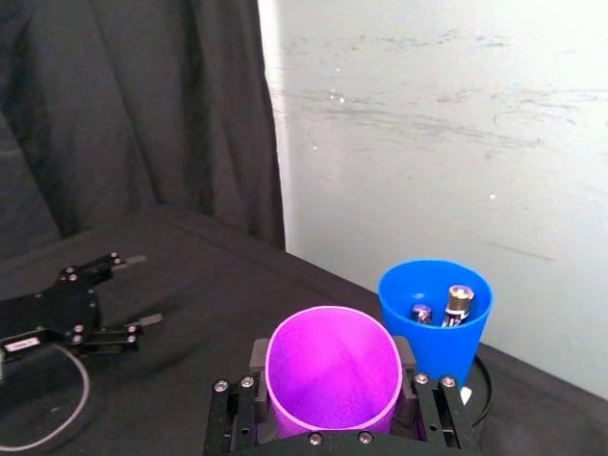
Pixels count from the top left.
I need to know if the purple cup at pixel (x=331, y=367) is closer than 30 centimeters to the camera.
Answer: yes
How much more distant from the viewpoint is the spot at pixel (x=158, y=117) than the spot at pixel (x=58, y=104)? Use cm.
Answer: around 11.3 centimeters
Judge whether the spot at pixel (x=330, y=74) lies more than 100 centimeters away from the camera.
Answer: no
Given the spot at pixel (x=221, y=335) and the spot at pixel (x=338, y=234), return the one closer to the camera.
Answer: the spot at pixel (x=221, y=335)
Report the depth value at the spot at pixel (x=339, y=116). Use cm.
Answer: around 80.1 centimeters
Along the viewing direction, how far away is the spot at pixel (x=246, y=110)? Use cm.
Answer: around 85.5 centimeters
